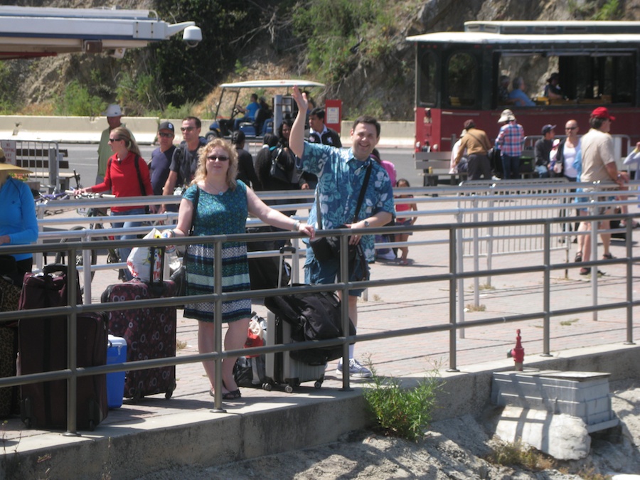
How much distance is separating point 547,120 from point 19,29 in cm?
2673

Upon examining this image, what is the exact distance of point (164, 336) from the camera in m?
12.2

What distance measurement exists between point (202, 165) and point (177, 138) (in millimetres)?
57421

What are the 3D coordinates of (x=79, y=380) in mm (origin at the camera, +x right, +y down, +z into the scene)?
(-1253, 729, 10336)

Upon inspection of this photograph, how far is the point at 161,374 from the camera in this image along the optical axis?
1198 cm

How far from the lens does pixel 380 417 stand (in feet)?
40.2

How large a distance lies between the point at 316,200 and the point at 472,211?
6.85 metres

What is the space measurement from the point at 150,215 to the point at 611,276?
836 cm

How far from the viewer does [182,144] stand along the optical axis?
71.6ft

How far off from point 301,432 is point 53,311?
7.93 feet

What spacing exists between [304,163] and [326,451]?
2.18m

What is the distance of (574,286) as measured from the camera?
22.5 meters

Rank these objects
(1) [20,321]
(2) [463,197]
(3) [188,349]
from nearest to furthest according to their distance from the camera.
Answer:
1. (1) [20,321]
2. (3) [188,349]
3. (2) [463,197]

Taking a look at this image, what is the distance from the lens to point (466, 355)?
15.6 metres

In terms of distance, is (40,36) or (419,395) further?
(40,36)

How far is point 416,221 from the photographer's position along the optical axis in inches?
1187

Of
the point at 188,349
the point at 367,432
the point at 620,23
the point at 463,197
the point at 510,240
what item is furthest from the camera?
the point at 620,23

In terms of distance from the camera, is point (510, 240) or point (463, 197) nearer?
point (463, 197)

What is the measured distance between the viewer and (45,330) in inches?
406

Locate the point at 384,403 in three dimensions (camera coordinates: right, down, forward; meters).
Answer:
(0.40, 1.01, 12.30)

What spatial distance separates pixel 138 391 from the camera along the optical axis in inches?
465

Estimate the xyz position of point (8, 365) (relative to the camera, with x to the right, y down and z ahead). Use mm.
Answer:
(-1704, 684, 10852)

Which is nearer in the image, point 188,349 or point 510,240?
point 188,349
